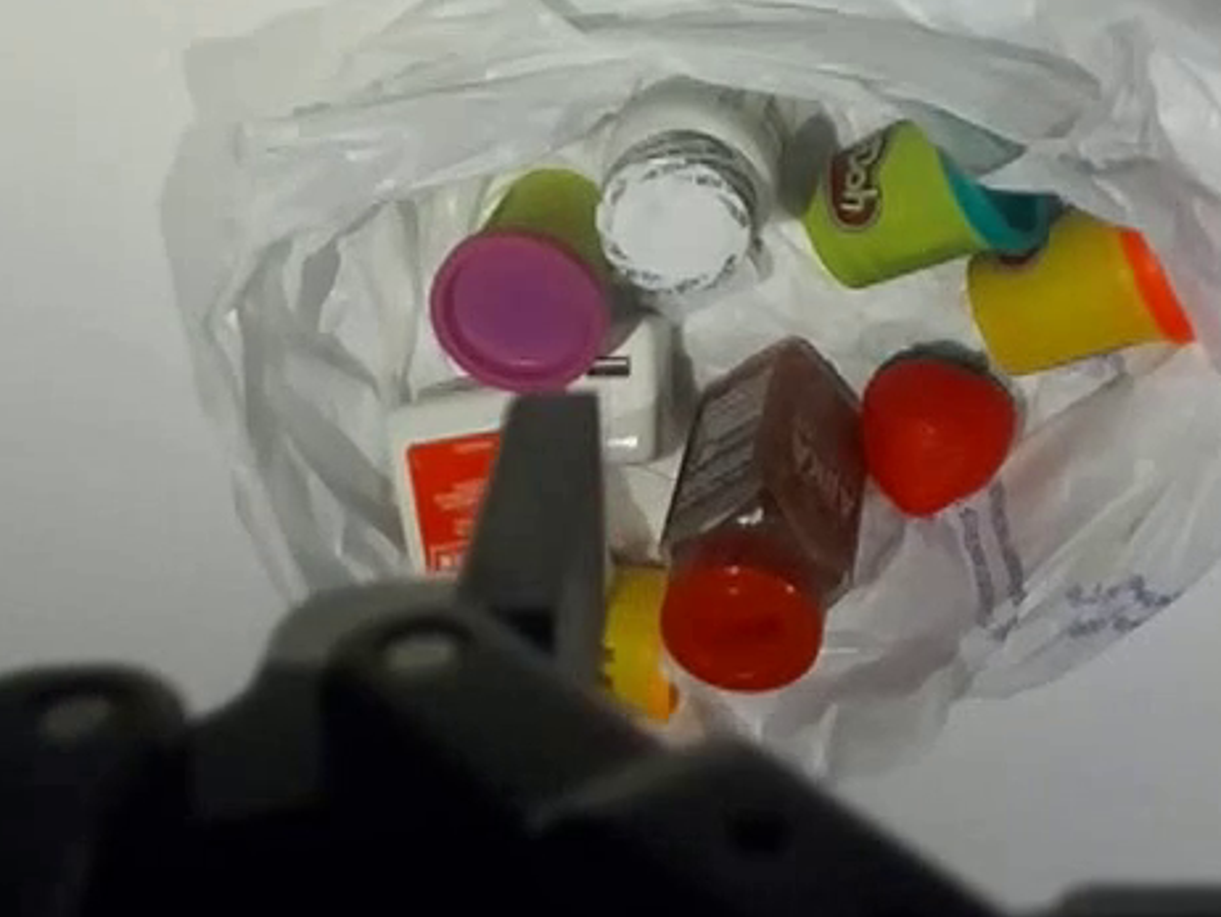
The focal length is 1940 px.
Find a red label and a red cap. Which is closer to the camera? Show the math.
Red label: pixel (852, 181), depth ≈ 55.6 cm
Red cap: pixel (736, 603), depth ≈ 50.3 cm
Depths: 50.3 < 55.6
Answer: red cap
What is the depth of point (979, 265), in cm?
55.9
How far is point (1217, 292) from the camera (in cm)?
51.8
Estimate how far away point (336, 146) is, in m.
0.533
